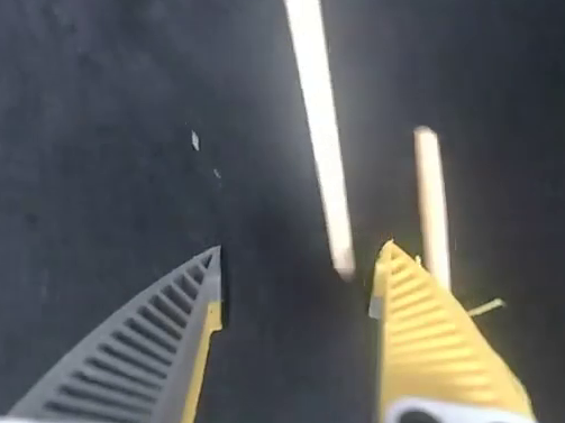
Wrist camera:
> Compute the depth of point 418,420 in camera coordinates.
Approximately 3.1 in.
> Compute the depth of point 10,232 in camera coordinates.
Approximately 5.7 in.
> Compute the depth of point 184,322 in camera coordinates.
Approximately 4.1 in.
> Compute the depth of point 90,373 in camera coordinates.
Approximately 3.5 in.
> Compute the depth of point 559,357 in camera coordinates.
Approximately 6.9 in.
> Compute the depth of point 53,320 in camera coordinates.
Approximately 6.4 in.
